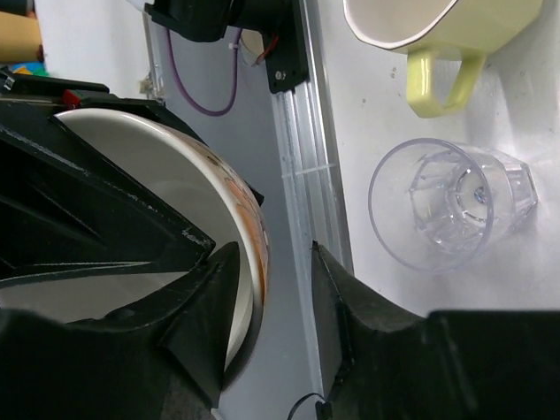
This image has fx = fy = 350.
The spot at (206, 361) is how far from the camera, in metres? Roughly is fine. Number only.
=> 0.09
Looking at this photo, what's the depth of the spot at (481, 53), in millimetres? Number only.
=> 216
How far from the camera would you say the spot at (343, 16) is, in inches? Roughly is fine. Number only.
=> 14
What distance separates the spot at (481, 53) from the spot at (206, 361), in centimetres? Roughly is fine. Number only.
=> 24
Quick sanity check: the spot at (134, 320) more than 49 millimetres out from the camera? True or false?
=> true
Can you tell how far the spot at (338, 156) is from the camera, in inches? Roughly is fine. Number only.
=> 15
